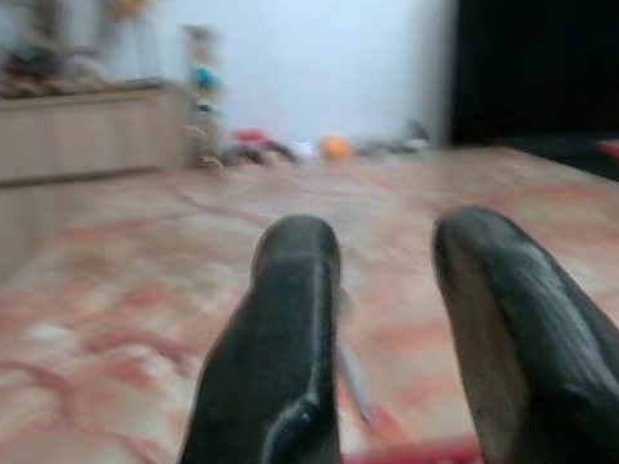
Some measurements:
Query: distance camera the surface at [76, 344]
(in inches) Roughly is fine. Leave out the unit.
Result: 16
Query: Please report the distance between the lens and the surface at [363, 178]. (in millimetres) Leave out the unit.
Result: 975
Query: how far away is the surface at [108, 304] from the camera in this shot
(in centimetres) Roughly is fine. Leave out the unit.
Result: 49
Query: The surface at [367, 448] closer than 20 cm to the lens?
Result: No
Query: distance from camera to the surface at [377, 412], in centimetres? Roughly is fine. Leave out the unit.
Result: 33
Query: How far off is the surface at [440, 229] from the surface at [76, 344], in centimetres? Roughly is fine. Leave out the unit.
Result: 39
